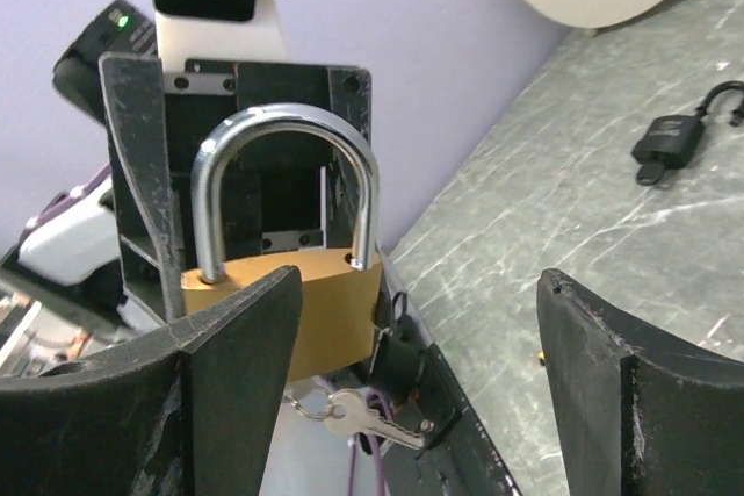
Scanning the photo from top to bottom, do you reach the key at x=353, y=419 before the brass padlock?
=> No.
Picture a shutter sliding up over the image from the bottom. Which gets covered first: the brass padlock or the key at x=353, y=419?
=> The key.
